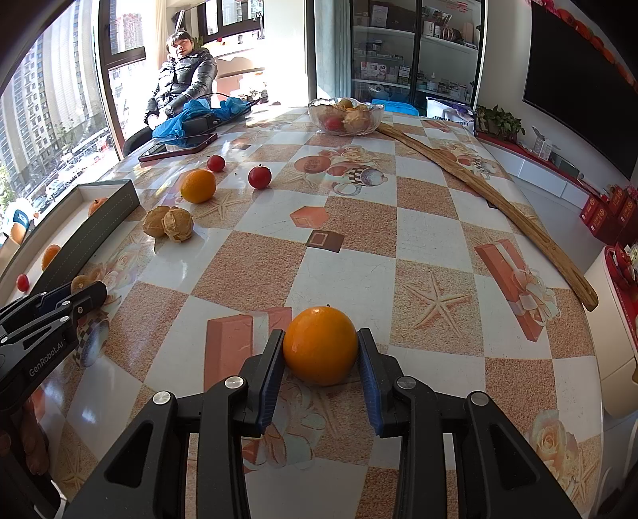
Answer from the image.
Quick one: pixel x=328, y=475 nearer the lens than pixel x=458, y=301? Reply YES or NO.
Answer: YES.
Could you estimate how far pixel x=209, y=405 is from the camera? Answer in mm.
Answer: 62 mm.
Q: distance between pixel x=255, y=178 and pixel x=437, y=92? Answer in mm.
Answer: 1775 mm.
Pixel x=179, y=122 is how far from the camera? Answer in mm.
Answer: 367 mm.
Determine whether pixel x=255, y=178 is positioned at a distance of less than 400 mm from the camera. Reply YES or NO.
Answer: YES.
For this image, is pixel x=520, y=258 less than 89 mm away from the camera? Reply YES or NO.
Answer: NO.
